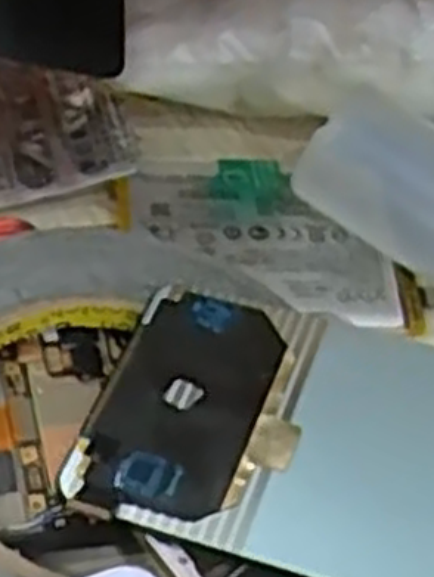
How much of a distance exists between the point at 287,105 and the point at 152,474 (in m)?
0.152

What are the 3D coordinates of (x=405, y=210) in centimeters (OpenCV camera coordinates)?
(5.2, -2.1, 32.1)

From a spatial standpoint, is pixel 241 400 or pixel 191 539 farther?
pixel 241 400

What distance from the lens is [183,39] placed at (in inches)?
13.15

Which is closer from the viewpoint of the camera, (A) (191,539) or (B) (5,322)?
(A) (191,539)

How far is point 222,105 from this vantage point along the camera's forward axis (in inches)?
14.03

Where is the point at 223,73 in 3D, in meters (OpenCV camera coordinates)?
(0.002, -0.062, 0.333)

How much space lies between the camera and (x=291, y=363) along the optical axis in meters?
0.259

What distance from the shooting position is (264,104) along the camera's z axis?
0.349 metres

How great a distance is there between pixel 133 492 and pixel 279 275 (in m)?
0.102

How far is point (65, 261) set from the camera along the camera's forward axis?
28.1cm

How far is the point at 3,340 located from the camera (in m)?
0.266

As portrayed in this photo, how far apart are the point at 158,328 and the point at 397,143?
9.3cm

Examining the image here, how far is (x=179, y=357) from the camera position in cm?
25.9

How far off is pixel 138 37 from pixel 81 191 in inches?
1.84

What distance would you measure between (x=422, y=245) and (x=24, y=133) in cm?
12.2

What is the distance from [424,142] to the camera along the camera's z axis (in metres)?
0.317

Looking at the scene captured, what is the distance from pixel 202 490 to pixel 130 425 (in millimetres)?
24

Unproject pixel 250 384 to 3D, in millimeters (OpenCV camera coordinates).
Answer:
(7, 21, 252)

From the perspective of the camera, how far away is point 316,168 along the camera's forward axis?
12.42 inches
